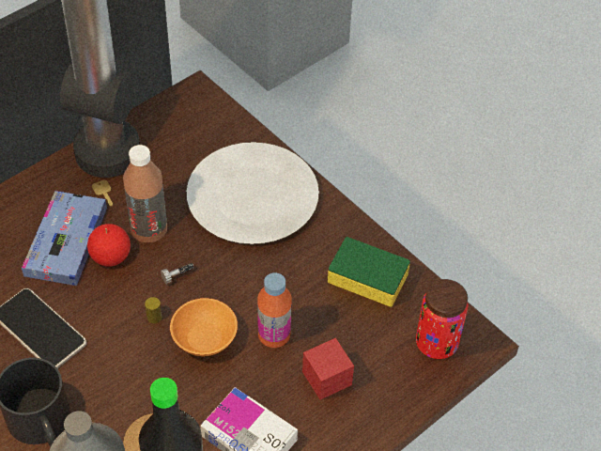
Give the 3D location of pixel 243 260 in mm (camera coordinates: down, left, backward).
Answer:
(55, 88, -1782)

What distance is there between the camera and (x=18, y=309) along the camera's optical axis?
170.6cm

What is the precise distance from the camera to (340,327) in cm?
171.0

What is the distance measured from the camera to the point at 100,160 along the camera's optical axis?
185.8cm

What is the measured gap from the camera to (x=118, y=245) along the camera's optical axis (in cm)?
173.1

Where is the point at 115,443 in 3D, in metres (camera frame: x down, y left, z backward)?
(0.248, 0.211, -1.309)

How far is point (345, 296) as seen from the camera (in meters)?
1.745

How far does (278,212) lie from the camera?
1.838 metres

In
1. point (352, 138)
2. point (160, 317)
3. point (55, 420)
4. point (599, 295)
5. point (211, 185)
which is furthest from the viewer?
point (352, 138)

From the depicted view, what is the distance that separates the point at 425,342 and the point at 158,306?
15.50 inches

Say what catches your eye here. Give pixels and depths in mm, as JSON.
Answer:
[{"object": "phone", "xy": [40, 328], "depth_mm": 1686}, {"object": "key", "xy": [102, 190], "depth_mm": 1859}]

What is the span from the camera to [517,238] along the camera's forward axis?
2703 millimetres

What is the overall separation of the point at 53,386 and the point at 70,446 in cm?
36.0

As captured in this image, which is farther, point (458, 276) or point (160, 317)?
point (458, 276)

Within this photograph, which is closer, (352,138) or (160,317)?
(160,317)

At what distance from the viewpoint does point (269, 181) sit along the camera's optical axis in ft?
6.163

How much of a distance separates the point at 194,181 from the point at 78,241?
218 millimetres

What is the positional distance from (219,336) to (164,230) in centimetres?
21.5
